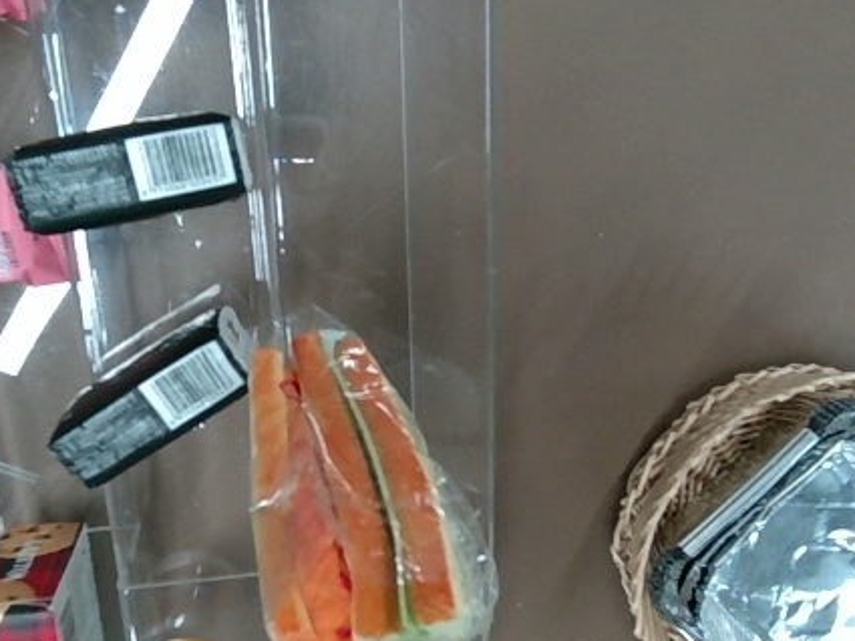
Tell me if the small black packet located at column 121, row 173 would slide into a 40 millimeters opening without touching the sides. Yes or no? yes
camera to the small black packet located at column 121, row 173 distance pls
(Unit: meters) It's 0.251 meters away.
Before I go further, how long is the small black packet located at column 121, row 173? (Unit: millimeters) I'd say 73 millimeters.
